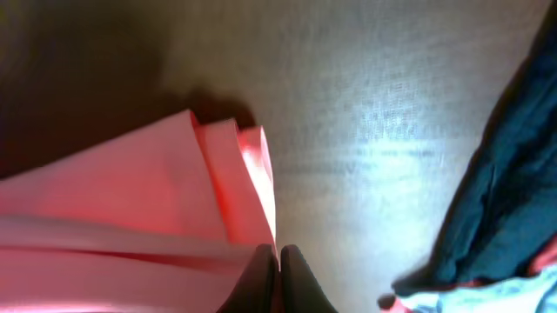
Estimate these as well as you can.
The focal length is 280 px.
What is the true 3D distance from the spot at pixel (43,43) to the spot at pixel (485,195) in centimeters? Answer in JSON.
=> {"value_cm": 25.8}
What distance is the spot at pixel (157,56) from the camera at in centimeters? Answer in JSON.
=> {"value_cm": 12.7}
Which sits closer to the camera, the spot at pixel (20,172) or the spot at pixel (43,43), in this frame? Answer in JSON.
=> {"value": "spot at pixel (43,43)"}
